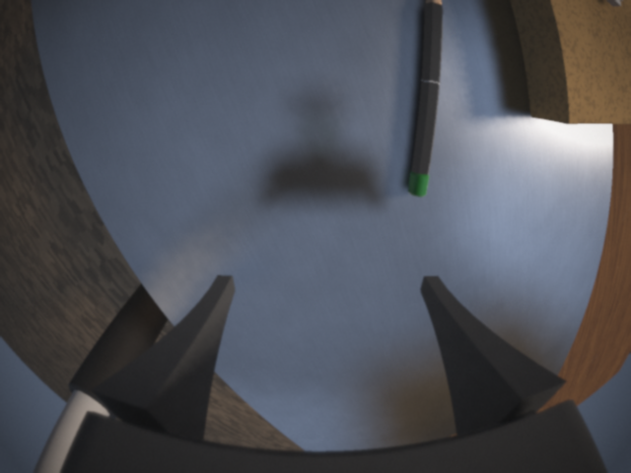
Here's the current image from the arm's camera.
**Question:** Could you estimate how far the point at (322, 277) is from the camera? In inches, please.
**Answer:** 6.5

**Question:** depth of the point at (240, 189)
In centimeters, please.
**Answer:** 14.1

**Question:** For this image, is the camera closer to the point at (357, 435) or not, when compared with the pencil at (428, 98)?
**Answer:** no

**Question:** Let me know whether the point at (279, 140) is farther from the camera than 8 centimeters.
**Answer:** yes

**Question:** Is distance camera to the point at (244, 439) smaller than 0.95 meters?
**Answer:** no

